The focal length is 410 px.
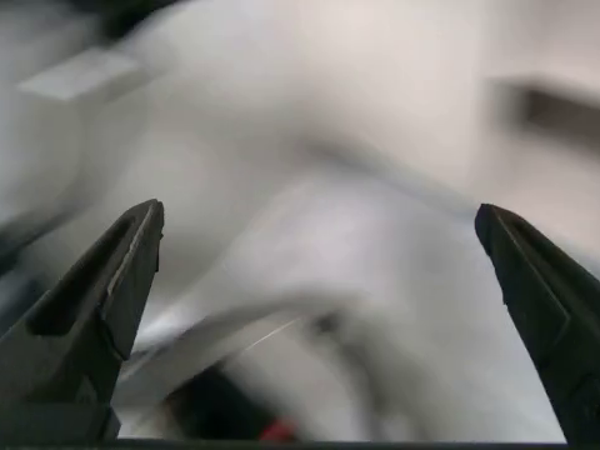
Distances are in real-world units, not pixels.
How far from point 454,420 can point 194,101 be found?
710 mm

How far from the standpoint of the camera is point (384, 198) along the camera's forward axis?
0.931 meters

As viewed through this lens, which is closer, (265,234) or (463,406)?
(463,406)

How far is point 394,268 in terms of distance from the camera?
0.848m

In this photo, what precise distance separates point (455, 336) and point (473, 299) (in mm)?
79

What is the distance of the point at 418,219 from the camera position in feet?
2.883

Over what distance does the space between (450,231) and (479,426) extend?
360 millimetres

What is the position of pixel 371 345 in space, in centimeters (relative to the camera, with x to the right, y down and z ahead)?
(13.9, 23.1, 79.1)

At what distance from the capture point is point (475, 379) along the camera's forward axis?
0.703 m

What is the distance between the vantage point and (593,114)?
0.425 metres

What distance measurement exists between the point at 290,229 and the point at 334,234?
11.4 cm

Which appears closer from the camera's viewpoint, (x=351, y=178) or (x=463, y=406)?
(x=463, y=406)

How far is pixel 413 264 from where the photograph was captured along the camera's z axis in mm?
838

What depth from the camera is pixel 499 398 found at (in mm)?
678

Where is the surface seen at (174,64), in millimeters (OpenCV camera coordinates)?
(-208, -267, 675)

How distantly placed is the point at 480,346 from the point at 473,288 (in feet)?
0.357

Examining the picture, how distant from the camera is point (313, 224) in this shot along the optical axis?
97.0 cm

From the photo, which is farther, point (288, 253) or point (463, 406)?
point (288, 253)

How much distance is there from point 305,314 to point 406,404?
26.3 centimetres

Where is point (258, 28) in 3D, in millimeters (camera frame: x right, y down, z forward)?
(-71, -335, 694)

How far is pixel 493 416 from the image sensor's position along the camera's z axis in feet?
2.198
